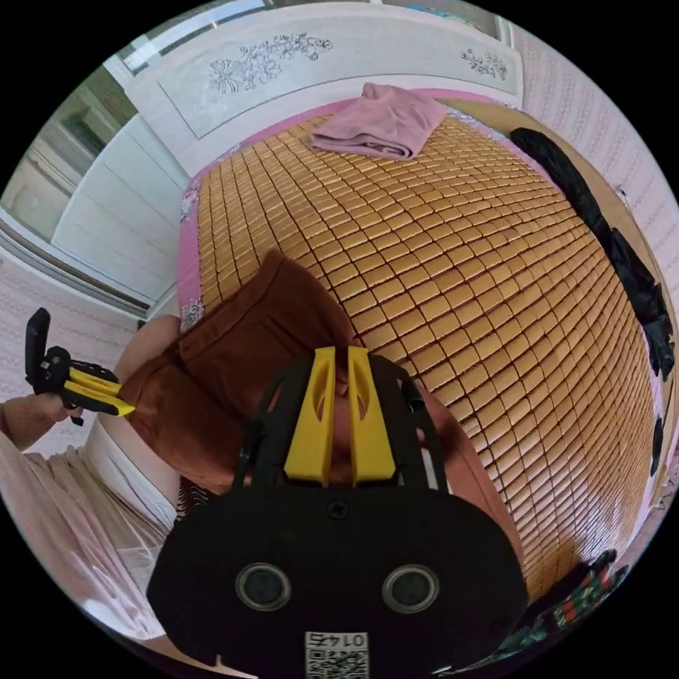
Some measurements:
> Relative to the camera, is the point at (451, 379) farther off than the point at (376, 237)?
no
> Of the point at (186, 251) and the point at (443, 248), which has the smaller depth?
the point at (443, 248)
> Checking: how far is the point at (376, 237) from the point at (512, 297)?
approx. 17.9 centimetres
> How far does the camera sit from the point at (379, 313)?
approx. 20.6 centimetres
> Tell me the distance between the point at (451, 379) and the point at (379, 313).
approx. 9.9 centimetres
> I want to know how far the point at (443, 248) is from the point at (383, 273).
approx. 8.4 centimetres
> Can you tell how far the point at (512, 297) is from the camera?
approx. 18.8 centimetres
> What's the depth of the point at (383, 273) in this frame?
approx. 21.7 centimetres
